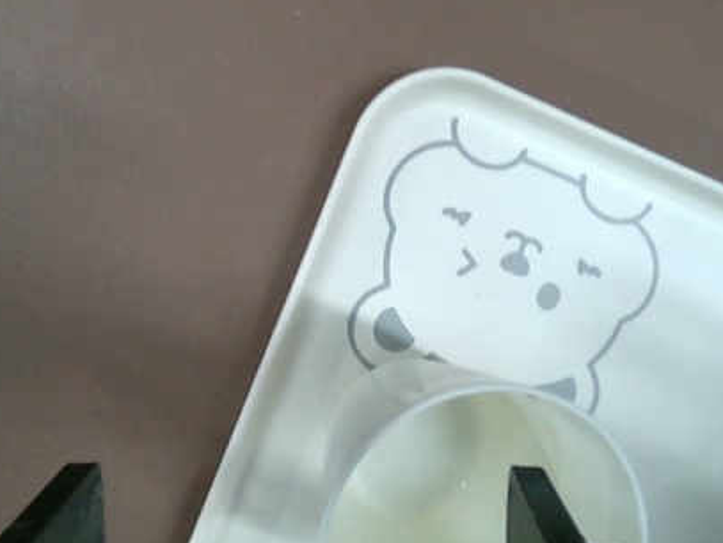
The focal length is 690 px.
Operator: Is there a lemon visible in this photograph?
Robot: No, there is no lemon visible in the photograph.
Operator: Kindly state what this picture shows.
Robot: The picture shows a translucent cup on a pale tray printed with a cartoon animal, set on a brown surface, with dark gripper tips at the bottom edge.
Operator: How much distance separates the camera from the brown bench at pixel (96,77)? Use a full sentence.
Robot: The estimated depth of the brown bench at pixel (96,77) from the camera is 217 millimetres.
Operator: Distance of the cream tray at pixel (309,345) from the lens? Use a full sentence.
Robot: The camera is separated from the cream tray at pixel (309,345) by 229 millimetres.
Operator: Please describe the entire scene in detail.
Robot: A pale tray with rounded corners lies at an angle on a plain brown surface, and it is decorated with a grey line drawing of a bear-like character. A translucent whitish cup rests on the tray, partly covering the lower part of the drawing. Two dark gripper fingertips are visible along the bottom edge of the image.
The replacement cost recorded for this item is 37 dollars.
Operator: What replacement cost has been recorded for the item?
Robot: The recorded replacement cost is 37 dollars.
